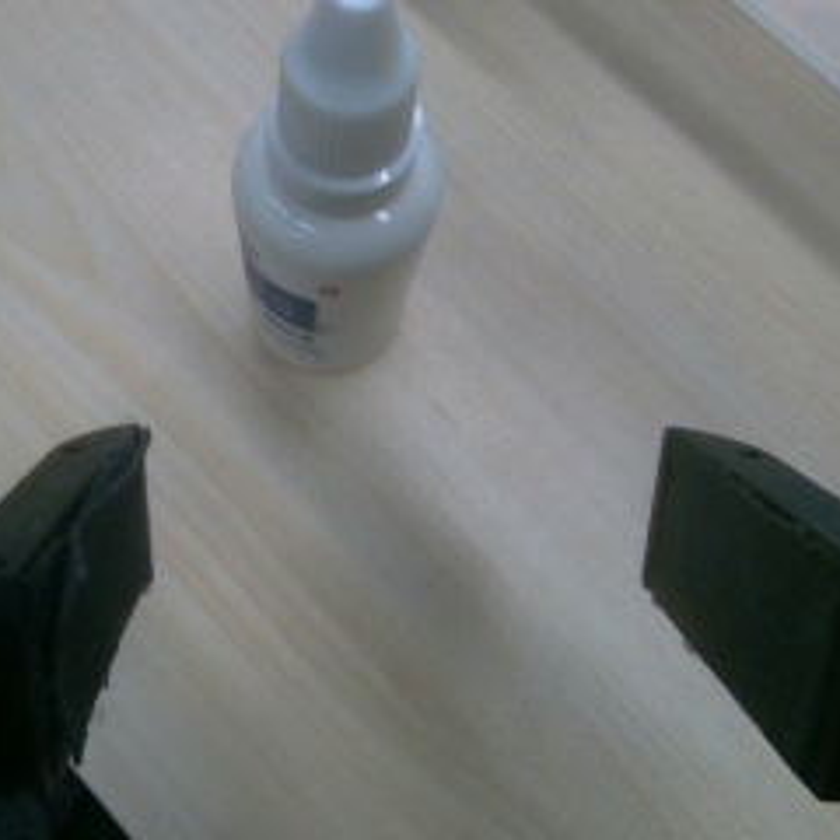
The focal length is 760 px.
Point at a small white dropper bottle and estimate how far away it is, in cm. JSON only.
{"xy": [341, 211], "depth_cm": 10.1}
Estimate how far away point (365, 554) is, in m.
0.146
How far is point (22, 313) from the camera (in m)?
0.154
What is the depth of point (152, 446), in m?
0.149
